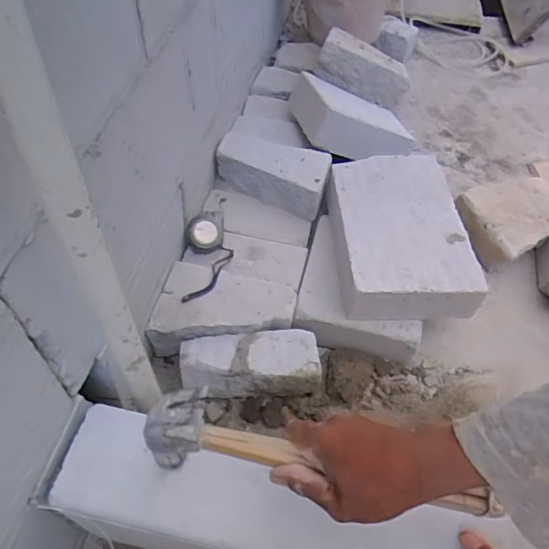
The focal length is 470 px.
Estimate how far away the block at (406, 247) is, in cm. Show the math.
Edges: (411, 153), (410, 319)
Physical span ≈ 27.6 cm
Span in pixels = √((411 − 410)² + (319 − 153)²) = 166 px
Depth = focal length × physical span / span in pixels = 470 × 27.6 / 166 = 78.1 cm
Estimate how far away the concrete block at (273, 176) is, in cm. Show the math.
Edges: (215, 155), (324, 186)
Physical span ≈ 20.9 cm
Span in pixels = √((324 − 215)² + (186 − 155)²) = 113 px
Depth = focal length × physical span / span in pixels = 470 × 20.9 / 113 = 86.9 cm
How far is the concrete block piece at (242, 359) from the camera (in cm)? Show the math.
Edges: (179, 368), (320, 360)
Physical span ≈ 20.8 cm
Span in pixels = √((320 − 179)² + (368 − 360)²) = 141 px
Depth = focal length × physical span / span in pixels = 470 × 20.8 / 141 = 69.3 cm
